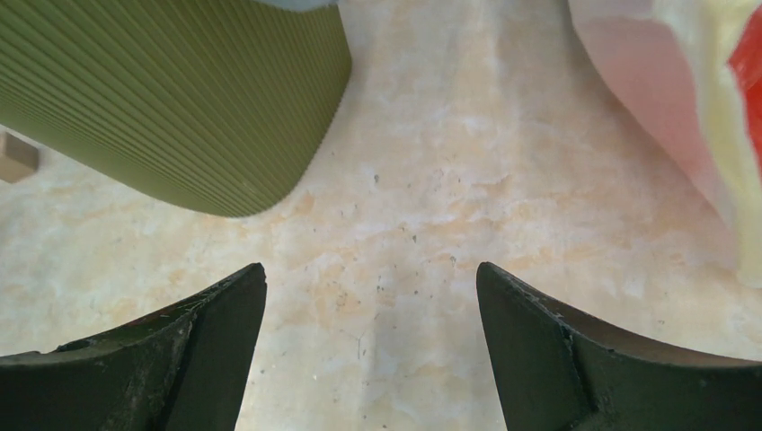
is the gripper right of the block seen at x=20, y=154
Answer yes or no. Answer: Yes
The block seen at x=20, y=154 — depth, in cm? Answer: I'd say 36.1 cm.
